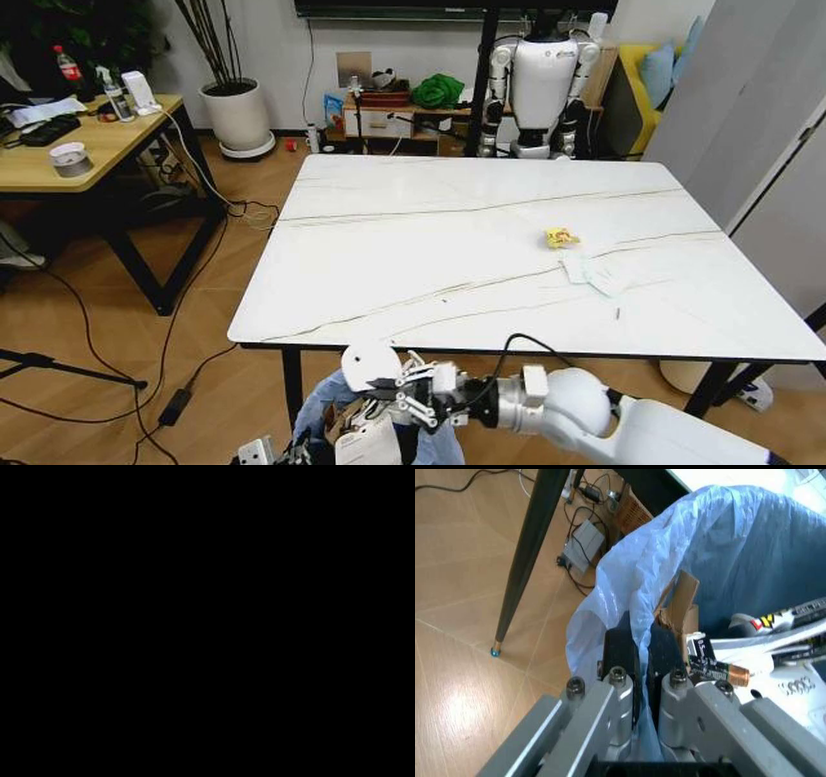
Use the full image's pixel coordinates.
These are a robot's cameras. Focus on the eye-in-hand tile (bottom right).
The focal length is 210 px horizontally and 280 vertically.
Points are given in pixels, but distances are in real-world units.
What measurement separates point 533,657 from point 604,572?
76.4cm

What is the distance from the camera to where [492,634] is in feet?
2.537

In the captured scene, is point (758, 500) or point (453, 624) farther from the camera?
point (453, 624)

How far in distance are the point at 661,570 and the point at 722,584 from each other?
0.299 feet

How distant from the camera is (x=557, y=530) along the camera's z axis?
41.63 inches

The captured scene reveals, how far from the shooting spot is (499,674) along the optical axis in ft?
2.439

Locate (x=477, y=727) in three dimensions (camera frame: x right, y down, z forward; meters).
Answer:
(-0.456, 0.250, 0.668)

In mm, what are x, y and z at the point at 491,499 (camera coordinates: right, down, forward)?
(-578, -428, 939)

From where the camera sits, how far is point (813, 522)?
0.470 feet

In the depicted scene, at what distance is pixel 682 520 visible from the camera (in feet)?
0.401

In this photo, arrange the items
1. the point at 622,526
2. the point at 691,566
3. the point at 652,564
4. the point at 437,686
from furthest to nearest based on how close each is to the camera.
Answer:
the point at 622,526
the point at 437,686
the point at 691,566
the point at 652,564

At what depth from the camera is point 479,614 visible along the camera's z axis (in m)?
0.772

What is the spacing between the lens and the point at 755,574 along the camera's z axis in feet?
0.561

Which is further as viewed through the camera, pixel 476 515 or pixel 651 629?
pixel 476 515

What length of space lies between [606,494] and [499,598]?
0.809 m

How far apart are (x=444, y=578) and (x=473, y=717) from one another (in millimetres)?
396

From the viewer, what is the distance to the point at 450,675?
67.4 centimetres
